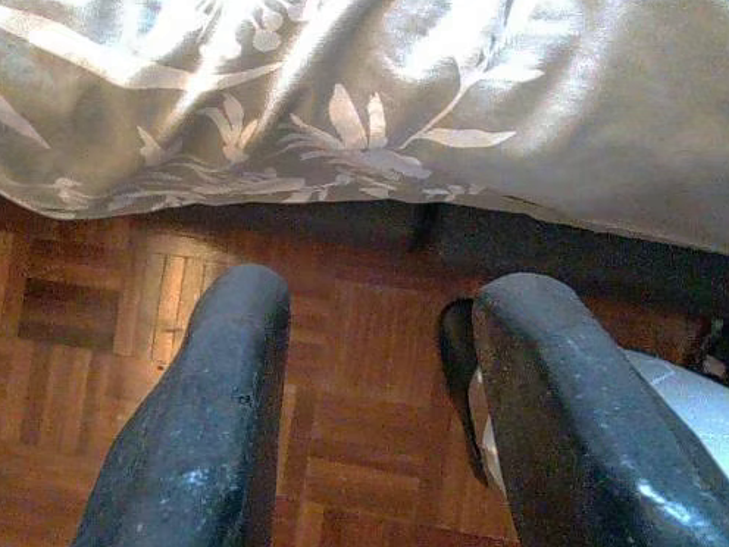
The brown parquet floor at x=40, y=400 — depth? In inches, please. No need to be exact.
29 in
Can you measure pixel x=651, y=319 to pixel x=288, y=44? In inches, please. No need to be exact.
23 in
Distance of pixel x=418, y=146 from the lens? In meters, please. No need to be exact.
0.29 m
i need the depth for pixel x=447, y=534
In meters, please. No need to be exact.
0.70 m
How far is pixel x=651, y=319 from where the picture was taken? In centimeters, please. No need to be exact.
69 cm
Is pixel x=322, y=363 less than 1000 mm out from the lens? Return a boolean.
true
